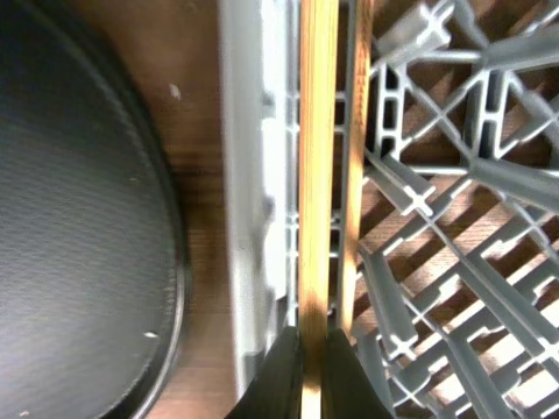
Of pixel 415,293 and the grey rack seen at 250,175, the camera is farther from pixel 415,293.
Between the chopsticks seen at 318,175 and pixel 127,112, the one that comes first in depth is the chopsticks seen at 318,175.
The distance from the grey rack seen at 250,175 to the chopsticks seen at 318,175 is 3.6 centimetres.
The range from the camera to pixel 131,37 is 20.4 centimetres.
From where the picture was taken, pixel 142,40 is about 20.4 centimetres away.
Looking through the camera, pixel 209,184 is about 21.9 centimetres away.
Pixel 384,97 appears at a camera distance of 18.1 centimetres.
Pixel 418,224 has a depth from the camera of 19.3 centimetres.
